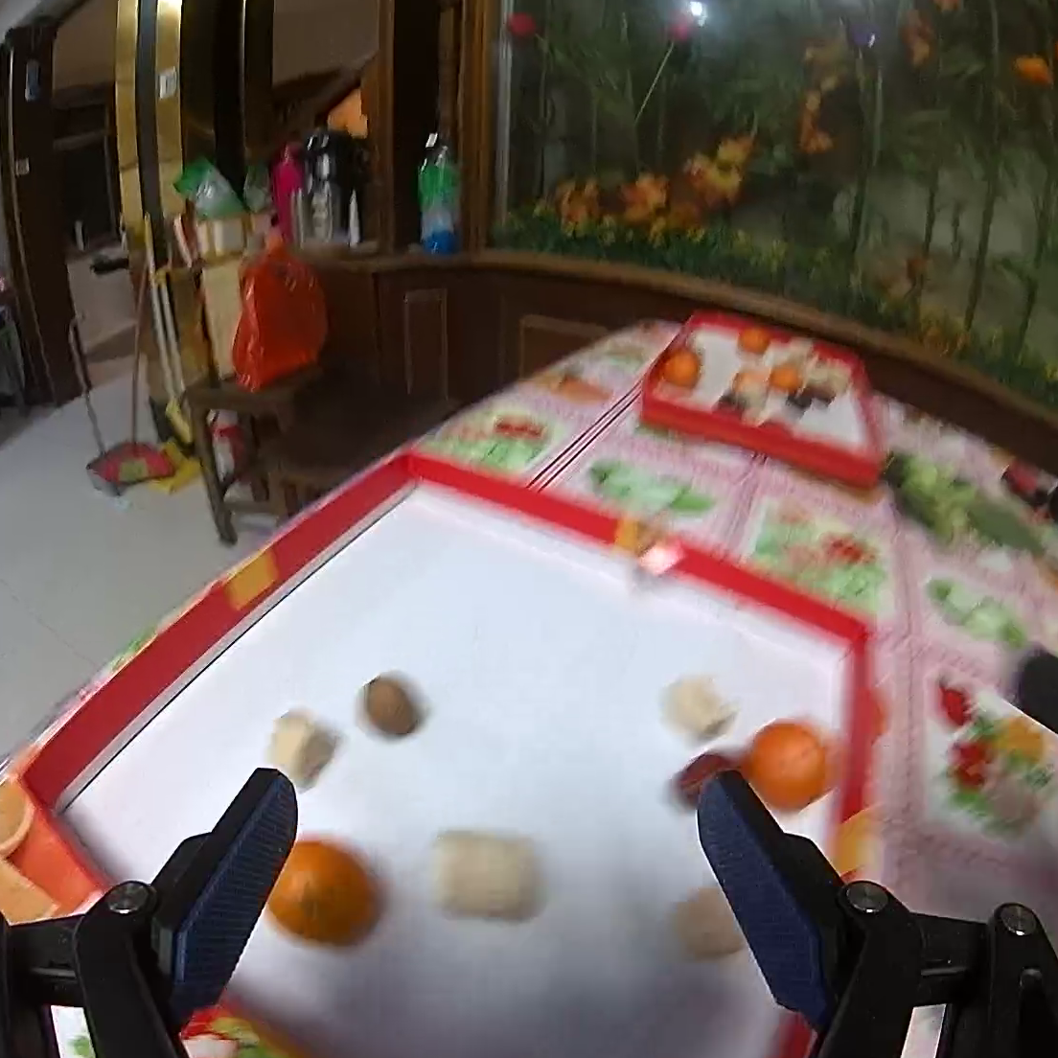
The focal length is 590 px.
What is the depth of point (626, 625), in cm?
26.6
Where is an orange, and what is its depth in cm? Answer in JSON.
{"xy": [321, 891], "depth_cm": 14.5}
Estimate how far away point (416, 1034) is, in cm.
13.6
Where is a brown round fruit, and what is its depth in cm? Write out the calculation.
Pixel: (391, 704)
Endpoints: (371, 680), (408, 735)
Apparent size = √((408 − 371)² + (735 − 680)²) = 66 px
Physical size ≈ 2.4 cm
Depth = focal length × physical size ÷ apparent size = 590 × 2.4 ÷ 66 = 21.5 cm
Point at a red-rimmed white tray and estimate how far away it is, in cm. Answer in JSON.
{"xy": [751, 580], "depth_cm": 26.9}
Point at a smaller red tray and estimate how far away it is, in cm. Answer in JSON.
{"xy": [762, 445], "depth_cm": 40.6}
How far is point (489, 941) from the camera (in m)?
0.159
